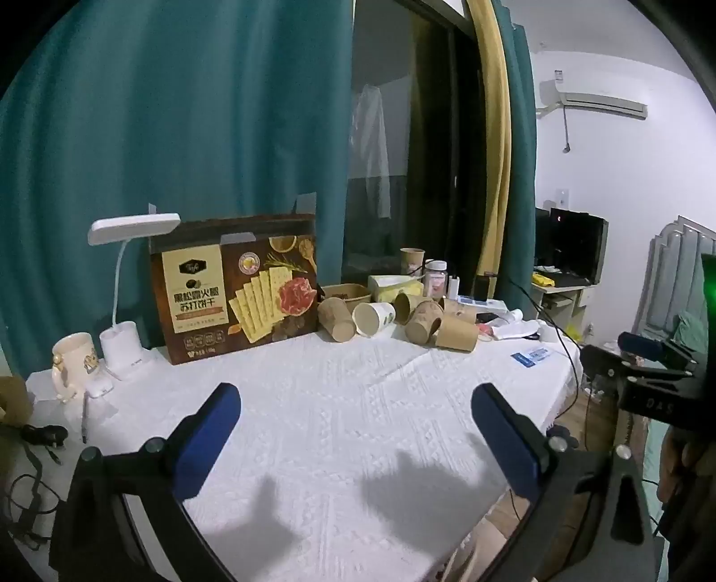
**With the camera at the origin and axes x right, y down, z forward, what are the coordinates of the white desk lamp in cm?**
(-45.6, 10.2, 39.8)

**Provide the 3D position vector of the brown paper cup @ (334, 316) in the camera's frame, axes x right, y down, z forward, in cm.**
(-4.3, 2.4, 58.6)

